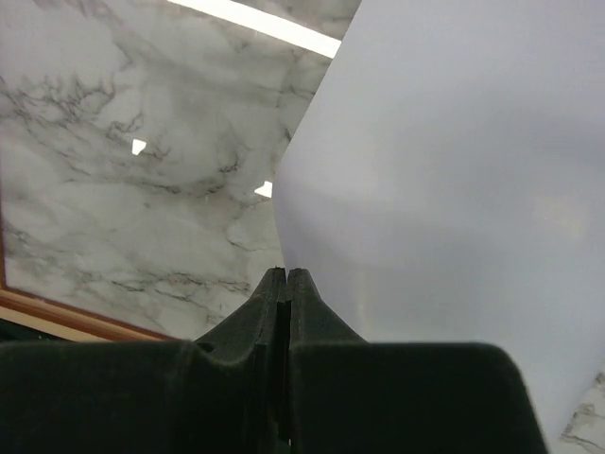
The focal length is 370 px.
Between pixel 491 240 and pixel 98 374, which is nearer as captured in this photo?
pixel 98 374

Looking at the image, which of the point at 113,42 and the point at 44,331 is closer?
the point at 113,42

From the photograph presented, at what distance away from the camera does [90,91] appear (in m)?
0.270

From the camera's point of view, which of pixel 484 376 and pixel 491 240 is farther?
pixel 491 240

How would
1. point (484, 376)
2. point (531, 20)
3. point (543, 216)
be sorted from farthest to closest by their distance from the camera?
point (543, 216)
point (531, 20)
point (484, 376)

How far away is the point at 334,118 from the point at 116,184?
17.9cm

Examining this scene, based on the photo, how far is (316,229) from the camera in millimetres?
273

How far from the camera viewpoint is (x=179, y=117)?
0.267m

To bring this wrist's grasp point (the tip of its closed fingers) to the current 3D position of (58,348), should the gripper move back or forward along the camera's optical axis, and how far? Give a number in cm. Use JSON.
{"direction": "back", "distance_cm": 11.5}

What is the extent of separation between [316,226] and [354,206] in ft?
0.103

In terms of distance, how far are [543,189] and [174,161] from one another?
0.259 m

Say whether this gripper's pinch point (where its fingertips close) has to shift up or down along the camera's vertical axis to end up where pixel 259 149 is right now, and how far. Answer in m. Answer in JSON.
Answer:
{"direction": "up", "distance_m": 0.076}

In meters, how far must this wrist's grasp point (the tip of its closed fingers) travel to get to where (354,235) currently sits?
0.127

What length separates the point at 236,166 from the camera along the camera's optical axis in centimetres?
27.3

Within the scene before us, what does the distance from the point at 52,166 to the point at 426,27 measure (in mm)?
295

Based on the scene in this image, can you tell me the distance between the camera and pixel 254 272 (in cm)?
30.1

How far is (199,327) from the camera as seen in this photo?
32.8cm

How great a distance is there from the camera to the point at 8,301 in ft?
1.110

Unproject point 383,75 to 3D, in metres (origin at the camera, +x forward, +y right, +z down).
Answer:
(0.234, 0.049, -0.097)

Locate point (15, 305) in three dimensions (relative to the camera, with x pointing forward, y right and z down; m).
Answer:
(0.337, -0.266, 0.071)

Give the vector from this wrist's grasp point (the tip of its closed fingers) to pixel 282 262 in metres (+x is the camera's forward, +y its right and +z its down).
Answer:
(0.145, -0.012, 0.007)

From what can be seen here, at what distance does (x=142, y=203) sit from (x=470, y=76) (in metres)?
0.252

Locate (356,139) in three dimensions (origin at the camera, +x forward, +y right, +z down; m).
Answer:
(0.248, 0.035, -0.060)

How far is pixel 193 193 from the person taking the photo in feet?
0.936

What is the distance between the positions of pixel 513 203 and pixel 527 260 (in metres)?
0.043

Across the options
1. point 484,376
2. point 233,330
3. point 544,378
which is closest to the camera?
point 484,376

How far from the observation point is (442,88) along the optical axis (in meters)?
0.230
